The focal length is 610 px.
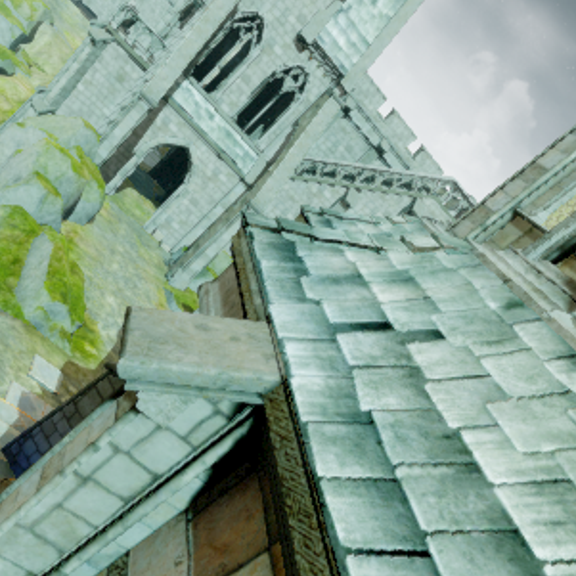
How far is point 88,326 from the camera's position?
21241 mm

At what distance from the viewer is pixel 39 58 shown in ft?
151

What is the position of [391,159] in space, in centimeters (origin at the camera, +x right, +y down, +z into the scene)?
(573, -723, 3860)

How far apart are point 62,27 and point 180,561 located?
59.0 m

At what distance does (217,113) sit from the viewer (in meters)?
32.6

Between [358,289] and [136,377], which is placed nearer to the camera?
[136,377]

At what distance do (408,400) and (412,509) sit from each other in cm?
84

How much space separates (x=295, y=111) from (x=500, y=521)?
3236cm

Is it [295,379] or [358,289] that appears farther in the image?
[358,289]

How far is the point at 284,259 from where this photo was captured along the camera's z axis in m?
5.24

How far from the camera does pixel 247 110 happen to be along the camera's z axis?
142 ft

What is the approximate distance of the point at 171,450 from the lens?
395cm

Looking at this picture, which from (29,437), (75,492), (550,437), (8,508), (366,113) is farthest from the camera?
(366,113)

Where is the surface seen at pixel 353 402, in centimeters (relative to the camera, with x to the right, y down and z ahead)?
(35, 65, 343)

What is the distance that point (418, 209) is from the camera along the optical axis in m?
36.9

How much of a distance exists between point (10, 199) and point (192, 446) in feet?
68.6

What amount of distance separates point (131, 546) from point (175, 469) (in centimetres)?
77

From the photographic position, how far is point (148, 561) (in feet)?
12.9

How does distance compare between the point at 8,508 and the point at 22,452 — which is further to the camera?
the point at 22,452

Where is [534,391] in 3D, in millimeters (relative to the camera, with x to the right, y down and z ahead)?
(1330, 592, 3570)

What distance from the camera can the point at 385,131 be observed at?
41.8 meters

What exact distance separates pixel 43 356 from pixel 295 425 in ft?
51.5

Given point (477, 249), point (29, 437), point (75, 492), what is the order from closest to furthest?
1. point (75, 492)
2. point (477, 249)
3. point (29, 437)
